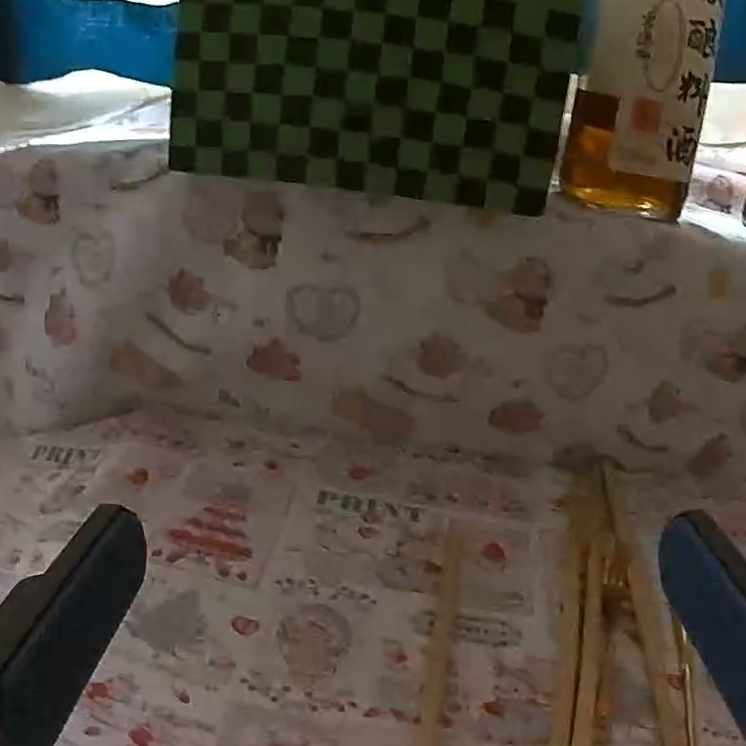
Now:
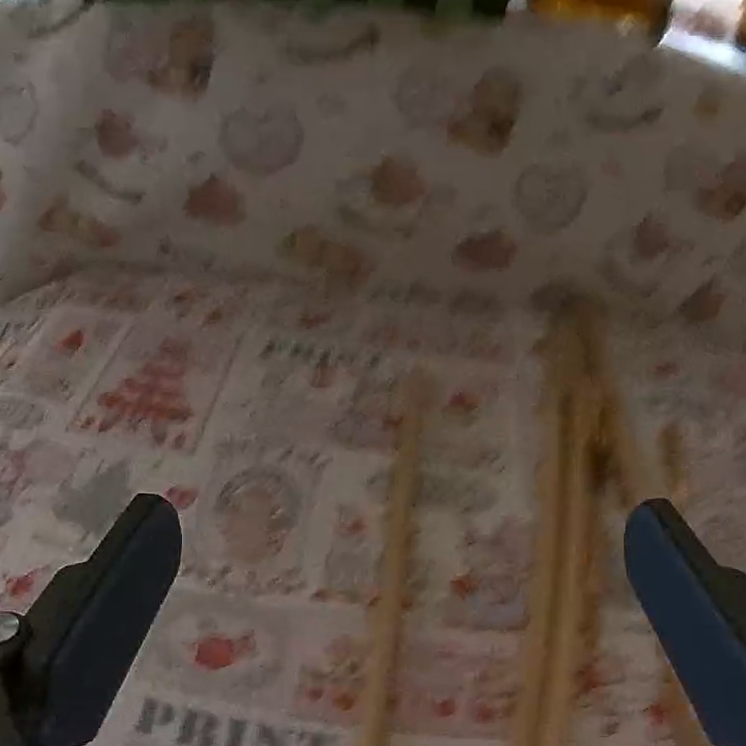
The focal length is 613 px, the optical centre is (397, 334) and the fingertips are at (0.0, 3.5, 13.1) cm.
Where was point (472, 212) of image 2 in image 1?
[507, 383]
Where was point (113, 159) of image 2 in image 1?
[183, 313]
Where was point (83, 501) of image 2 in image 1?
[154, 623]
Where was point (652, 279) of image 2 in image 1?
[663, 440]
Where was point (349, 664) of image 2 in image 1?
out of view
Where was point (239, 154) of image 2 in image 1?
[301, 322]
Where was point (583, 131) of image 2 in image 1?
[607, 309]
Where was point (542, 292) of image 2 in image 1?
[566, 455]
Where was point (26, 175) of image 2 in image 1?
[98, 317]
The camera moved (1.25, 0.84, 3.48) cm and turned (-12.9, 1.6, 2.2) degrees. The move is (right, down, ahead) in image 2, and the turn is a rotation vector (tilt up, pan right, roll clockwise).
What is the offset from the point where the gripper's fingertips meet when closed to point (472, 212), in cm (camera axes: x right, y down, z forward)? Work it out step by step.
Same point in image 1: (507, 383)
Lens distortion: too large to triangulate
Depth by eye ≈ 27.9 cm
Right of the camera ≈ 3.5 cm
Down from the camera ≈ -5.7 cm
From the fingertips = (right, down, depth) − fingertips = (3.5, -5.7, 27.9) − (0.0, 3.5, 13.1) = (3.5, -9.2, 14.8) cm
If I closed now, would that point be between the fingertips? no
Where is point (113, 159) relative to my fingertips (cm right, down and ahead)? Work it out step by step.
Same point in image 1: (183, 313)
Lens distortion: too large to triangulate
Depth by eye ≈ 26.0 cm
Right of the camera ≈ -13.4 cm
Down from the camera ≈ -8.3 cm
From the fingertips = (right, down, depth) − fingertips = (-13.4, -8.3, 26.0) − (0.0, 3.5, 13.1) = (-13.4, -11.8, 12.9) cm
If I closed now, would that point be between the fingertips? no
